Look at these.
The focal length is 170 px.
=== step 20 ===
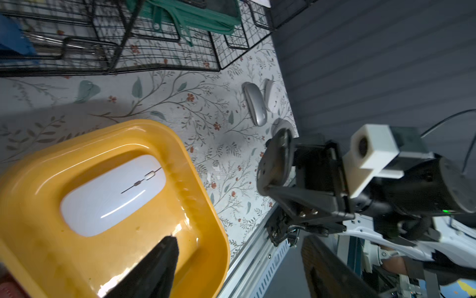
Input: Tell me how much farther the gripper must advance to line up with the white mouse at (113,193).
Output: 9 centimetres
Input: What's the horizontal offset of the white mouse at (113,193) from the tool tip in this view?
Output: left 14 centimetres
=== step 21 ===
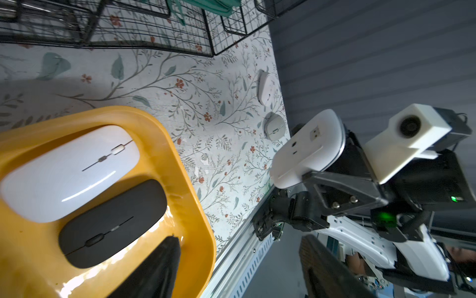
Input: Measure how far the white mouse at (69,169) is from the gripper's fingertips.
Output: 18 centimetres
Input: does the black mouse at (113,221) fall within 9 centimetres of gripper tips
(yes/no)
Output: no
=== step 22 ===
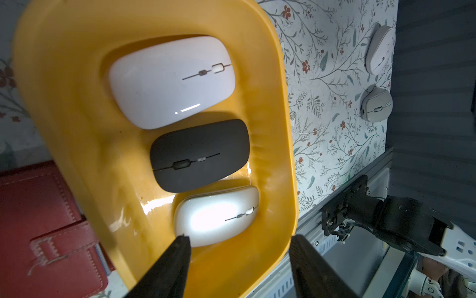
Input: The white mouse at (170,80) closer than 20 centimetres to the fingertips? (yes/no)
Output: yes
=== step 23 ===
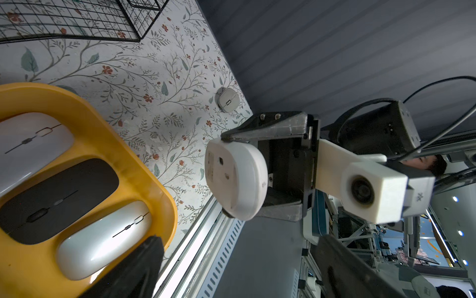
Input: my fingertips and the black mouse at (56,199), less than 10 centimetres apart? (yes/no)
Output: no
